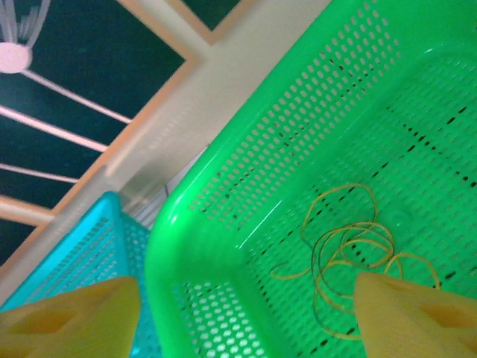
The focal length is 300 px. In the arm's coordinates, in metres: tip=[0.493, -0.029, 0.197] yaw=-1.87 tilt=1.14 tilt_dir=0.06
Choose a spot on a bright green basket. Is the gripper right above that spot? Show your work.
Bright green basket: pixel (368, 104)
Spot straight below the gripper: (394, 329)
Error right in the picture ≈ 0.033 m (as if seen from straight overhead; perspective puts the point's pixel left of the landing spot)
Error up in the picture ≈ 0.194 m
Picture right, in the arm's axes = (cos(yaw), sin(yaw)) = (cos(-1.87), sin(-1.87)) = (-0.295, -0.956)
Picture up, in the arm's axes = (-sin(yaw), cos(yaw)) = (0.956, -0.295)
Move = error right × picture right + error up × picture up = 0.033 × (-0.295, -0.956) + 0.194 × (0.956, -0.295) = (0.176, -0.089) m
New position = tip + move = (0.493, -0.029) + (0.176, -0.089) = (0.669, -0.118) m
Length of the move = √(0.176² + (-0.089)²) = 0.197 m
Lined up (within 0.02 m)? 0.197 ≥ 0.02, so no
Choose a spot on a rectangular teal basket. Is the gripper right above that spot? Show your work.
Rectangular teal basket: pixel (103, 247)
Spot straight below the gripper: (394, 329)
Error right in the picture ≈ -0.331 m
Error up in the picture ≈ 0.119 m
Picture right, in the arm's axes = (cos(yaw), sin(yaw)) = (cos(-1.87), sin(-1.87)) = (-0.295, -0.956)
Picture up, in the arm's axes = (-sin(yaw), cos(yaw)) = (0.956, -0.295)
Move = error right × picture right + error up × picture up = -0.331 × (-0.295, -0.956) + 0.119 × (0.956, -0.295) = (0.211, 0.281) m
New position = tip + move = (0.493, -0.029) + (0.211, 0.281) = (0.704, 0.252) m
Length of the move = √(0.211² + 0.281²) = 0.351 m
Lined up (within 0.02 m)? 0.351 ≥ 0.02, so no
